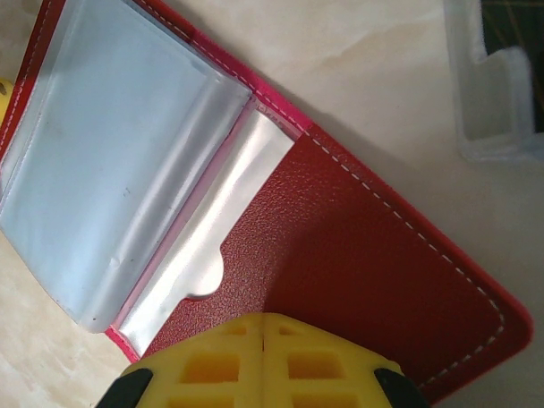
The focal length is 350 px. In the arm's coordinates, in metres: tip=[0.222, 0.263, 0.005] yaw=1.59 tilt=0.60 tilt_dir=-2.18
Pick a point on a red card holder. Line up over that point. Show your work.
Red card holder: at (327, 250)
Where the gripper would land: (265, 330)
Error right in the picture ≈ 0.016 m
Error up in the picture ≈ 0.024 m
Picture right, in the arm's axes = (cos(yaw), sin(yaw)) = (cos(1.59), sin(1.59)) = (-0.019, 1.000)
Picture up, in the arm's axes = (-sin(yaw), cos(yaw)) = (-1.000, -0.019)
Move = error right · picture right + error up · picture up = 0.016 · (-0.019, 1.000) + 0.024 · (-1.000, -0.019) = (-0.024, 0.016) m
New position = tip + move = (0.222, 0.263) + (-0.024, 0.016) = (0.198, 0.279) m
Distance to move = √((-0.024)² + 0.016²) = 0.029 m
Already lined up (within 0.02 m)? 0.029 ≥ 0.02, so no
